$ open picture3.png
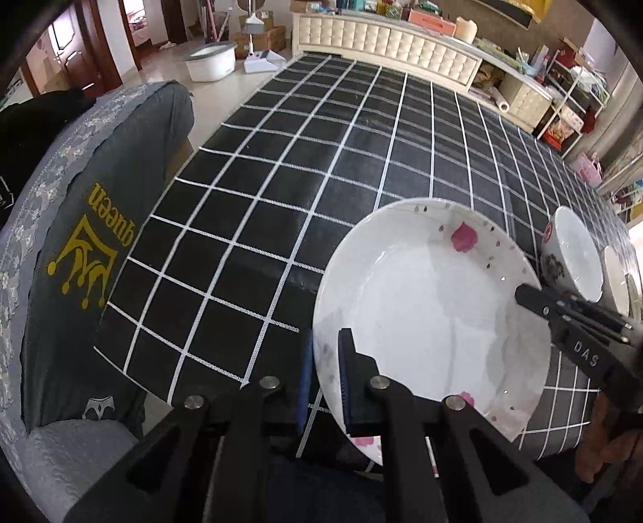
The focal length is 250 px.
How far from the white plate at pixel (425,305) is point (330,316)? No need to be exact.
From point (330,316) to the white plate at pixel (425,305) it is 7 cm.
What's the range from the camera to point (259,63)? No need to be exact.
Looking through the camera, point (259,63) is about 103 cm away.
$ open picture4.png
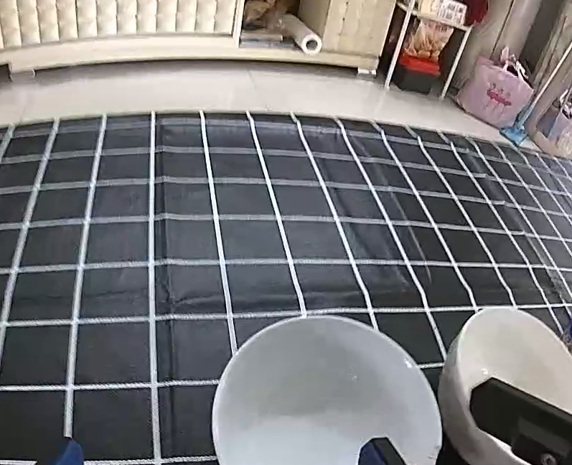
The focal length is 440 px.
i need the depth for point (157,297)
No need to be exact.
Point (157,297) is at a depth of 28 cm.
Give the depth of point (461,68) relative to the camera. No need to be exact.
The range from the camera to point (461,68) is 177 cm.
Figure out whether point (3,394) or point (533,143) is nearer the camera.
Between point (533,143) and point (3,394), the one closer to the camera is point (3,394).
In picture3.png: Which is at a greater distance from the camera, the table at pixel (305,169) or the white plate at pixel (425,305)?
Of the table at pixel (305,169) and the white plate at pixel (425,305), the more remote from the camera is the table.
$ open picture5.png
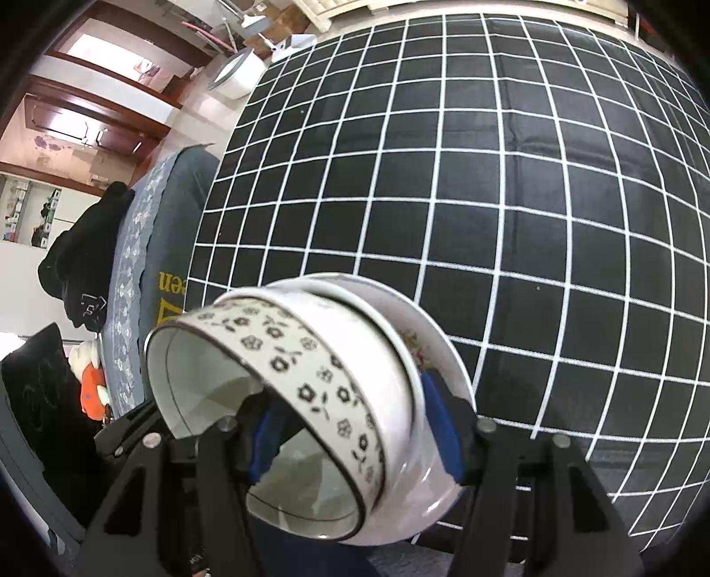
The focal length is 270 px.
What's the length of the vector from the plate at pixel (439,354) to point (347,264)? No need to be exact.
Taking depth into account, the plate at pixel (439,354) and point (347,264) are 11 cm apart.
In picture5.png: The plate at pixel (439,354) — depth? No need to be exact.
The camera sees the plate at pixel (439,354) at a depth of 13 cm.
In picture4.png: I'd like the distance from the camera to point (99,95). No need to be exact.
From where the picture was taken, point (99,95) is about 130 cm away.
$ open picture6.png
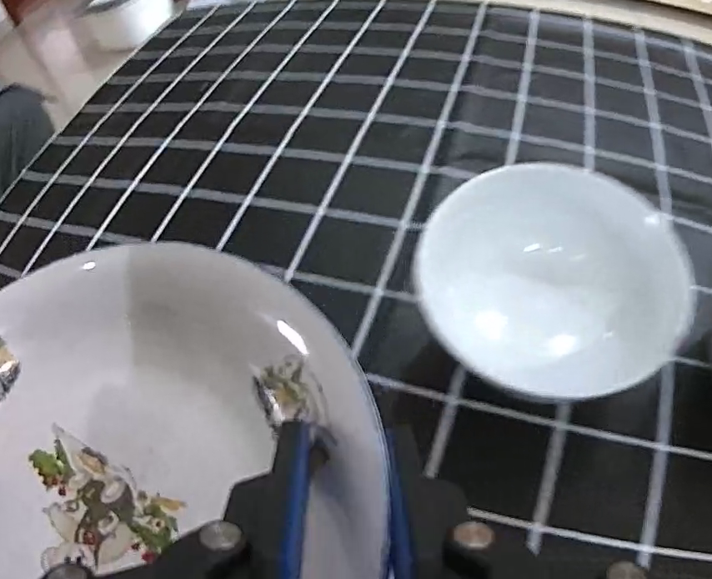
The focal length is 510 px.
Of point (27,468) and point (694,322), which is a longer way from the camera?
Out of point (27,468) and point (694,322), the one further from the camera is point (694,322).
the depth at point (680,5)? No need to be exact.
Point (680,5) lies at roughly 118 cm from the camera.
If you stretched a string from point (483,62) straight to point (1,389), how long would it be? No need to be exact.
The straight-line distance between point (483,62) and point (1,389) is 39 cm.
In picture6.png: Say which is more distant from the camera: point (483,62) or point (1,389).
Seen from the camera, of point (483,62) and point (1,389) the further one is point (483,62).
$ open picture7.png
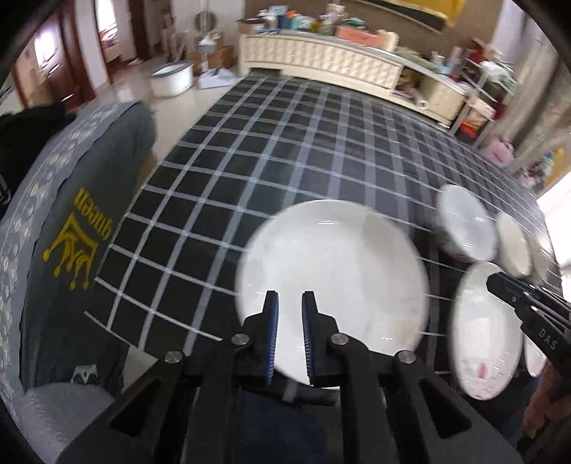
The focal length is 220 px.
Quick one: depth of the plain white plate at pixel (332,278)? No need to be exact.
The plain white plate at pixel (332,278) lies at roughly 21 cm from the camera.
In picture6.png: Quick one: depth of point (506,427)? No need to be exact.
From the look of it, point (506,427) is 21 cm from the camera.
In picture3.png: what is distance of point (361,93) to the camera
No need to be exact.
The estimated depth of point (361,93) from the camera is 29 cm.
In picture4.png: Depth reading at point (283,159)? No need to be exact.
Seen from the camera, point (283,159) lies at a depth of 42 cm.
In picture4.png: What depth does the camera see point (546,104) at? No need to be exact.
The z-distance from the camera to point (546,104) is 180 cm.
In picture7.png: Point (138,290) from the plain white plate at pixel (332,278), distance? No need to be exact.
The estimated distance from the plain white plate at pixel (332,278) to point (138,290) is 21 cm.
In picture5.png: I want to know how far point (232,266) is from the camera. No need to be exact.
Point (232,266) is at a depth of 28 cm.
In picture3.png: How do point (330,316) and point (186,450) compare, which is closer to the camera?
Weighing point (330,316) against point (186,450) for camera distance, the nearer is point (186,450).
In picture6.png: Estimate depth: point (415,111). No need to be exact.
Point (415,111) sits 34 cm from the camera.
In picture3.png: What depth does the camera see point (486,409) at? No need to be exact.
The estimated depth of point (486,409) from the camera is 13 cm.
